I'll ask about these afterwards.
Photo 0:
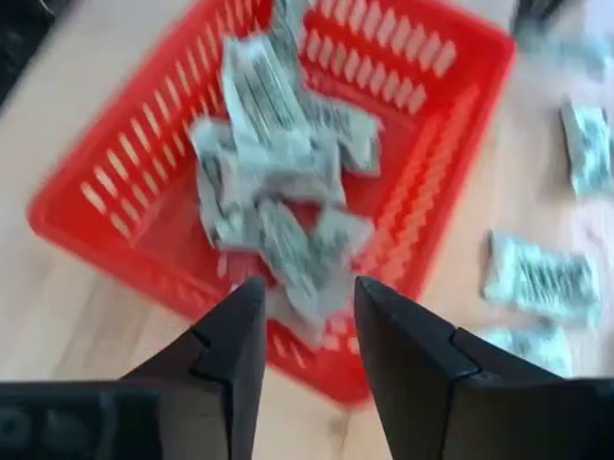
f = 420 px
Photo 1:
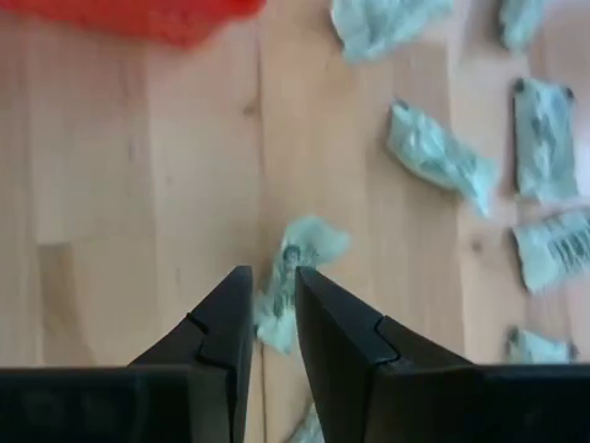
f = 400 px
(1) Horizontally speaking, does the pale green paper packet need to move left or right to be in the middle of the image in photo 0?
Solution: left
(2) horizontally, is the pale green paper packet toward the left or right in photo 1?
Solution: right
